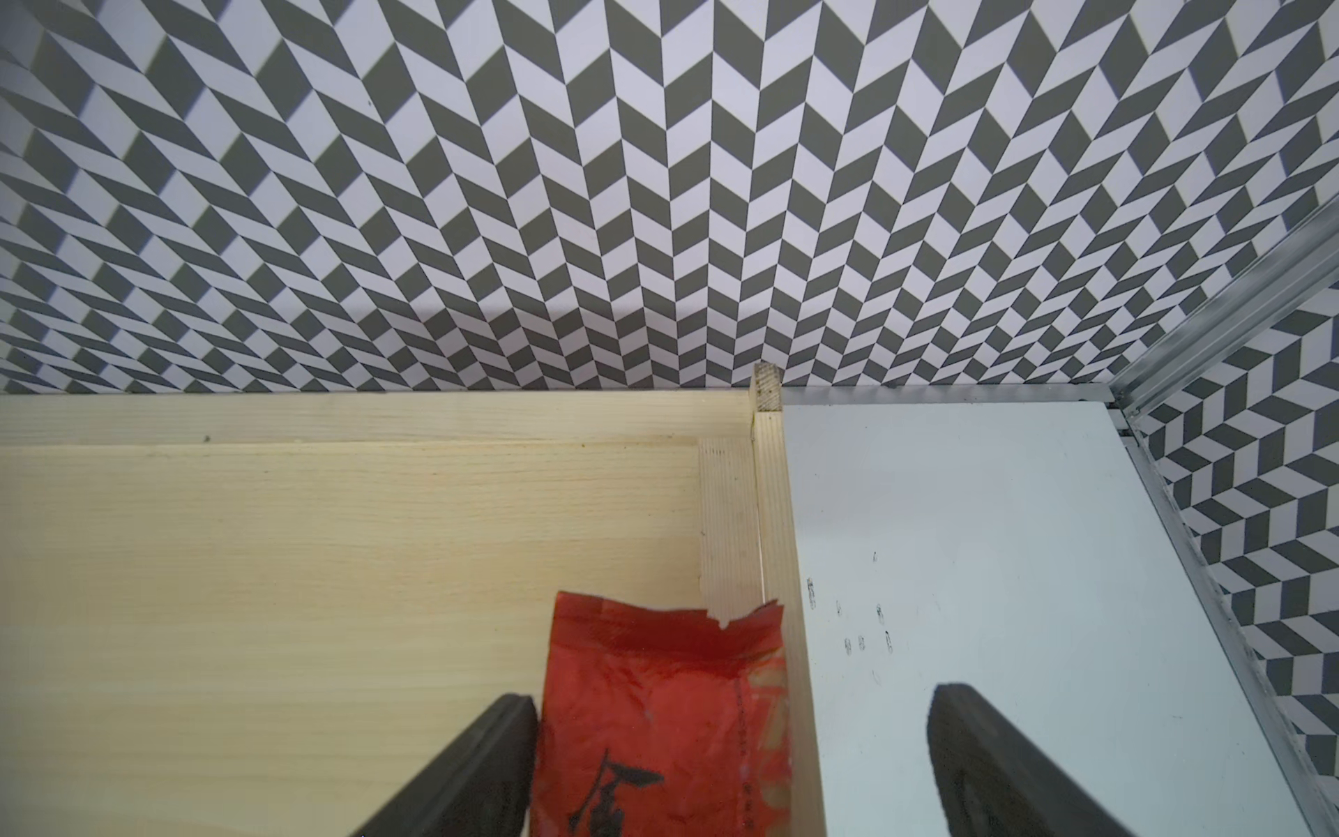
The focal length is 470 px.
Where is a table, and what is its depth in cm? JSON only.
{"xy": [1015, 544], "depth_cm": 38.5}
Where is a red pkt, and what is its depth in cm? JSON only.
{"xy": [651, 723], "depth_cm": 8.3}
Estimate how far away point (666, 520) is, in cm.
15.1
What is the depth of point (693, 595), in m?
0.141
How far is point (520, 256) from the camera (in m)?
0.323
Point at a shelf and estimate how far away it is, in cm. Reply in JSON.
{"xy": [290, 544], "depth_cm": 14.1}
